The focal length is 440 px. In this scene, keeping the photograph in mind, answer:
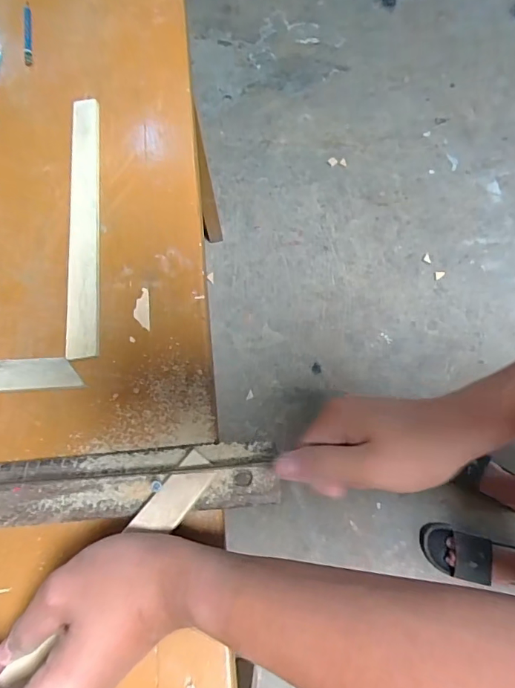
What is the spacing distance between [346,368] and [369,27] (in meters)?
1.285

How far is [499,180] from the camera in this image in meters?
1.375

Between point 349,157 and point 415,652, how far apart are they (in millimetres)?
1436

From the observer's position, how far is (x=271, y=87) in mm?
1517

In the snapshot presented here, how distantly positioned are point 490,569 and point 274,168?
1.227 metres

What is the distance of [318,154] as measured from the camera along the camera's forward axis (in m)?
1.436

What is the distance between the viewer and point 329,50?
1568 mm

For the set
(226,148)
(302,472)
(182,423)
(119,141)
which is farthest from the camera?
(226,148)

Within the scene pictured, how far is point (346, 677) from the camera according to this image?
19.7cm

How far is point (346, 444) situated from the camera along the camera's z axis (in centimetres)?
31.2

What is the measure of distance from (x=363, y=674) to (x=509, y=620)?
6.6 centimetres

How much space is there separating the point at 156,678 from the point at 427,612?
0.215 m

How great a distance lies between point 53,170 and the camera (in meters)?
0.456

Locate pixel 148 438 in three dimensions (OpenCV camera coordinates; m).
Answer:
(-0.090, 0.078, 0.366)

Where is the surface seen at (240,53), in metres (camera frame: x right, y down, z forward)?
(-0.059, -1.034, 1.577)

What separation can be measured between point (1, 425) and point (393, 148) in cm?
143.7

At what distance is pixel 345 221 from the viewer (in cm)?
136.3

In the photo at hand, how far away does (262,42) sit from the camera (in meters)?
1.589

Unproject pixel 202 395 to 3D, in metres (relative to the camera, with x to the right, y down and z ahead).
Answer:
(-0.047, 0.044, 0.378)

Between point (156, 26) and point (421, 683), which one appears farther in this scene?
point (156, 26)

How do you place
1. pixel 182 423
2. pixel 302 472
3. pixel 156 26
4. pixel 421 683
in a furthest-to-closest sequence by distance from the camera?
pixel 156 26, pixel 182 423, pixel 302 472, pixel 421 683

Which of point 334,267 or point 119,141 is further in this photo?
point 334,267

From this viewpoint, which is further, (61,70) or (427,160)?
(427,160)
